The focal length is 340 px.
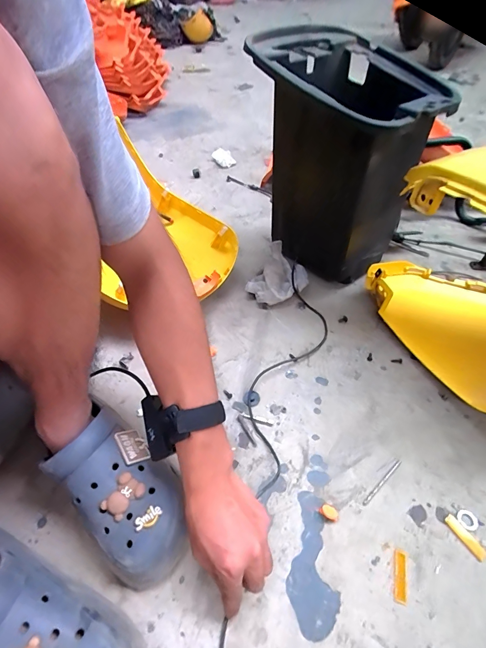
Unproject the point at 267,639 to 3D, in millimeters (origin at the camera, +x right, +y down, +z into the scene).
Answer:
(24, 316, 336)

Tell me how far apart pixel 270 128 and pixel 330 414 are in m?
0.984

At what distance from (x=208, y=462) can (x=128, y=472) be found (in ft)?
0.364

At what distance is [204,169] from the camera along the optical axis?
3.210 ft

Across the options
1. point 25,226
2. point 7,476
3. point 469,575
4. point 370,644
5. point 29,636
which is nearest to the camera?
point 25,226

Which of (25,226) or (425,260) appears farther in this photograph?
(425,260)

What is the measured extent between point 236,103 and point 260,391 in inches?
49.25

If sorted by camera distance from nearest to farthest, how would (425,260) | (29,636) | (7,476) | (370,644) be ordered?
(29,636), (370,644), (7,476), (425,260)

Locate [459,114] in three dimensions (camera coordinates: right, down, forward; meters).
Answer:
(0.755, -0.729, 1.167)

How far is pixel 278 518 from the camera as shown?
0.409 meters

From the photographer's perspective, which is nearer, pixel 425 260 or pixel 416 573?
pixel 416 573

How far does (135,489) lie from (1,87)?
365mm

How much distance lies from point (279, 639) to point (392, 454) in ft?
0.812

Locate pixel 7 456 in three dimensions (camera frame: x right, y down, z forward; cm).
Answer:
(-30.4, 17.1, 43.3)

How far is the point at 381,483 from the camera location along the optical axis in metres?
0.432

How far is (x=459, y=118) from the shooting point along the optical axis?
1.185m

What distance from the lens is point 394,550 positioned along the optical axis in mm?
383

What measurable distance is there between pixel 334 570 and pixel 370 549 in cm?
4.9

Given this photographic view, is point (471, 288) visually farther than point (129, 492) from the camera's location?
Yes

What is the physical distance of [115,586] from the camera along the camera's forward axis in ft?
1.192

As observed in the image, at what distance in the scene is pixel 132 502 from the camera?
0.367 meters

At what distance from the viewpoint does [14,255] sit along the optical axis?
0.631ft

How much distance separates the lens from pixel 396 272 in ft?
2.074
